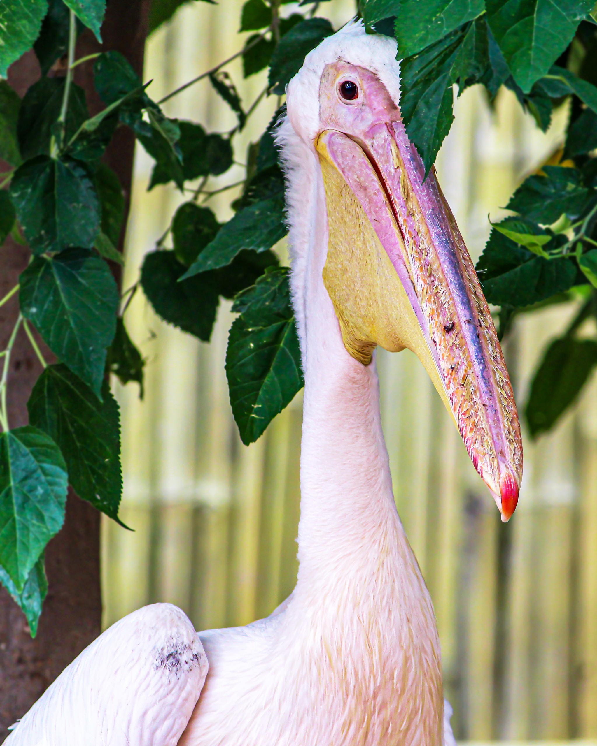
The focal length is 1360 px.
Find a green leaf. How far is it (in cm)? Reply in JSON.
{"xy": [263, 354], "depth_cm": 110.6}
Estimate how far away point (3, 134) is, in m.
1.18
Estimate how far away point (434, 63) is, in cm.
93.1
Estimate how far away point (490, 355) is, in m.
0.89
